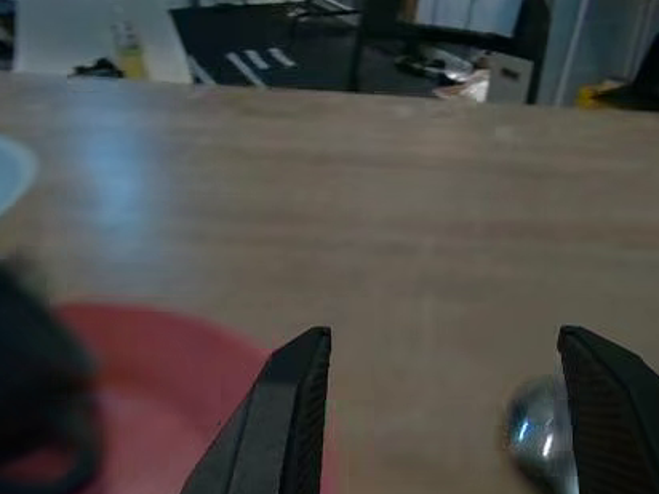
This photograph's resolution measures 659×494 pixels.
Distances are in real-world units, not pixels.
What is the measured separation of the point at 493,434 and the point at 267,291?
0.448 feet

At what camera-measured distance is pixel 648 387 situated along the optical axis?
8.1cm

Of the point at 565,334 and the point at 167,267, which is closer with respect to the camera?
the point at 565,334

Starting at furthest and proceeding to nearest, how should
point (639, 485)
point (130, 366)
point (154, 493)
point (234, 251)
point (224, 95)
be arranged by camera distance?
1. point (224, 95)
2. point (234, 251)
3. point (130, 366)
4. point (154, 493)
5. point (639, 485)

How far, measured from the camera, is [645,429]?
0.07 m

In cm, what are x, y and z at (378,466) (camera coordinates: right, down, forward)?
(1.7, 7.8, 23.0)

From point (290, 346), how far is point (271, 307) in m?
0.22

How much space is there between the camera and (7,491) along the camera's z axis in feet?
0.71

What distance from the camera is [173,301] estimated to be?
12.69 inches

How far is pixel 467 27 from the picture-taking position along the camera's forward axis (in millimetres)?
1341

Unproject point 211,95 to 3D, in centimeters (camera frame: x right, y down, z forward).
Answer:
(-10.7, -13.8, 61.1)

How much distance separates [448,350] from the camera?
0.29 metres

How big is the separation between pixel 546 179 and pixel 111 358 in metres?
0.32

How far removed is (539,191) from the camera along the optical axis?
435mm

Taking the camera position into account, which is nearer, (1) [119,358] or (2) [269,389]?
(2) [269,389]

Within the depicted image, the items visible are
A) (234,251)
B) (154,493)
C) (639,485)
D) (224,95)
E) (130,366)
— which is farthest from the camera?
(224,95)

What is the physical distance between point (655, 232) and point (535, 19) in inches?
40.87

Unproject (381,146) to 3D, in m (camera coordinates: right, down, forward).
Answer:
(0.040, -0.076, 0.504)

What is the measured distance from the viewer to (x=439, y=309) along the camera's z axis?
0.32 metres

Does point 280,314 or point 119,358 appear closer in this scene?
point 119,358

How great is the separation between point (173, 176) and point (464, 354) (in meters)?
0.25

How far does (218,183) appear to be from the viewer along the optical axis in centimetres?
44.6

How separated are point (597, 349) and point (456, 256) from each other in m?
0.27
